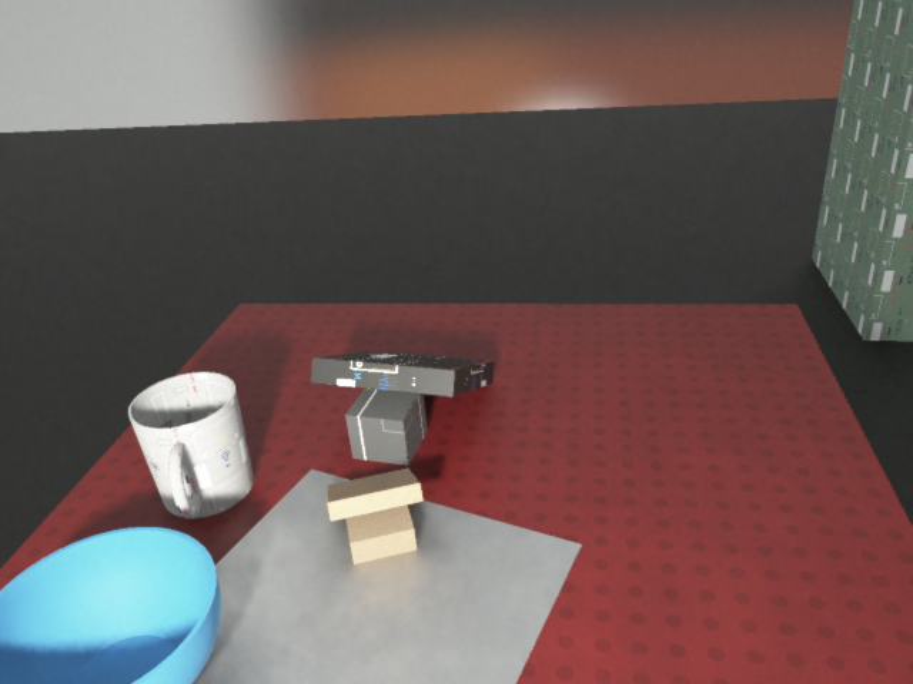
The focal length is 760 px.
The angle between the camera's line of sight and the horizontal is 29°.
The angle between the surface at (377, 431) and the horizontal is 90°.
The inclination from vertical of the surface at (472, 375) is 1°.
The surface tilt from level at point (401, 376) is 63°.
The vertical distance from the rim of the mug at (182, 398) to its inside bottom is 9.2 centimeters.
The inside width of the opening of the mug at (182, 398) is 8.5 centimeters.
